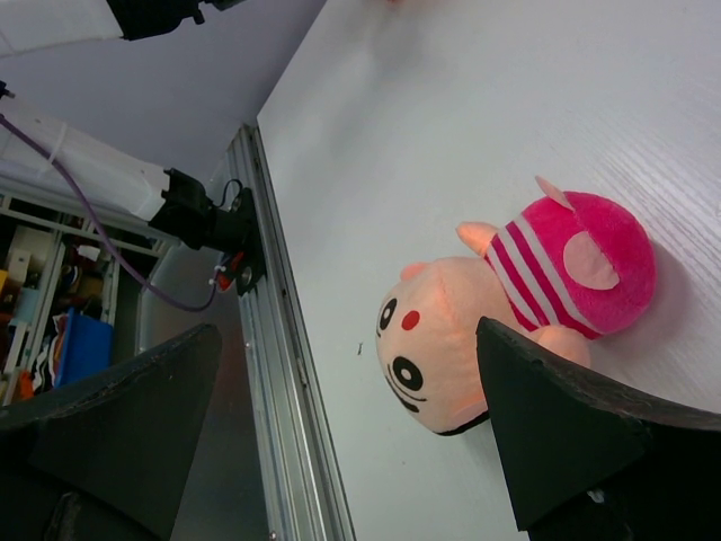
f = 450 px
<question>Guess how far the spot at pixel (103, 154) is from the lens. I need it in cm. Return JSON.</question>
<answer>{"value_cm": 54.7}</answer>
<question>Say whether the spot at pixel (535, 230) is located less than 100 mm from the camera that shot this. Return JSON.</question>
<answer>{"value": false}</answer>
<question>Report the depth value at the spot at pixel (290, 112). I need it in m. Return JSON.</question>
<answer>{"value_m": 0.719}</answer>
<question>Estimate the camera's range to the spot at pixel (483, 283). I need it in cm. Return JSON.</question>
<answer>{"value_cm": 25.3}</answer>
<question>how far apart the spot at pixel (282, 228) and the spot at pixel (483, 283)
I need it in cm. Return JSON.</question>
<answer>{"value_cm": 44.0}</answer>
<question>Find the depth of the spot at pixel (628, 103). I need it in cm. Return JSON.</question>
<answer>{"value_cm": 29.0}</answer>
